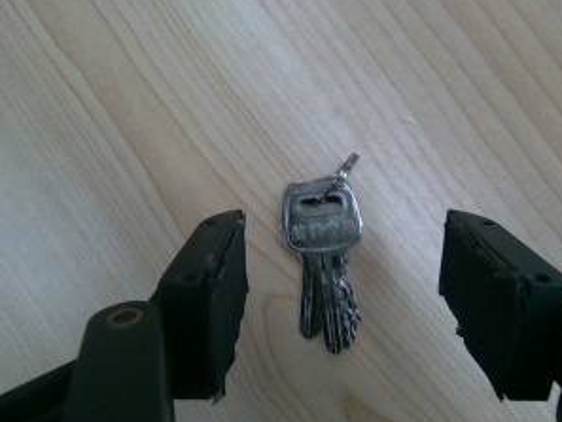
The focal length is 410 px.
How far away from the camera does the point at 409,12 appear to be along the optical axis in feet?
0.48

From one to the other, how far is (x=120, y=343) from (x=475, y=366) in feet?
0.39

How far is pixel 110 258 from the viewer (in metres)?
0.14

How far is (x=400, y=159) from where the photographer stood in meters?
0.14

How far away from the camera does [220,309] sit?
78mm

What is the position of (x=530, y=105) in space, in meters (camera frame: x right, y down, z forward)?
(0.089, -0.038, 0.141)

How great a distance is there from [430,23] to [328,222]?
0.08 metres

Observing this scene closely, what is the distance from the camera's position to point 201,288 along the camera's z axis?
0.232ft

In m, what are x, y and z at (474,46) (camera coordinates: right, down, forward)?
(0.070, -0.059, 0.144)

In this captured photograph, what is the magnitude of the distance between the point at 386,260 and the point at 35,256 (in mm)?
119

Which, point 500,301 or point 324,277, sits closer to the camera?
point 500,301

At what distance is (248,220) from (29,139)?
0.266 ft

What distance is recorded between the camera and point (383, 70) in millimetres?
144

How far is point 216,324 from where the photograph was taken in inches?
2.96

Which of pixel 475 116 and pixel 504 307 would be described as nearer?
pixel 504 307

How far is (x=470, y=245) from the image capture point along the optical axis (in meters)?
0.09

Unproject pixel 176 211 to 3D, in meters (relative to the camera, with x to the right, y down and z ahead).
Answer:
(-0.035, 0.000, 0.143)

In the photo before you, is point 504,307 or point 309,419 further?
point 309,419

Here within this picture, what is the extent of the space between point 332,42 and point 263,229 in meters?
0.07

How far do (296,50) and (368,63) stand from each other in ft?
0.09

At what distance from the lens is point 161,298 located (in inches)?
2.81
